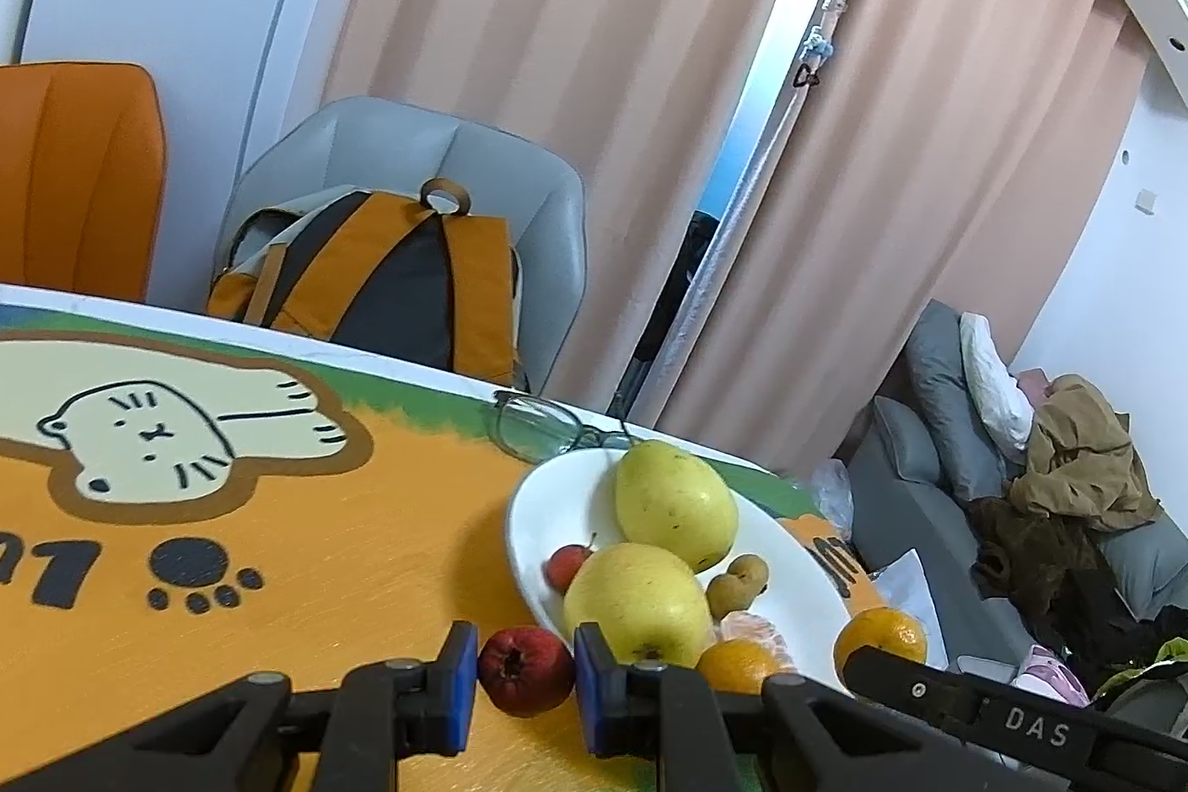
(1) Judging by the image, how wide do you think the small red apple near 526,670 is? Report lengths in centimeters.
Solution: 2.0 centimeters
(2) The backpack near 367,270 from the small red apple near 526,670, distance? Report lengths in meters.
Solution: 0.604 meters
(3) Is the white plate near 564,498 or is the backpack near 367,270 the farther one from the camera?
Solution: the backpack
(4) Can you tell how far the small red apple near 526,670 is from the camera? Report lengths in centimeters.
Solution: 12.9 centimeters
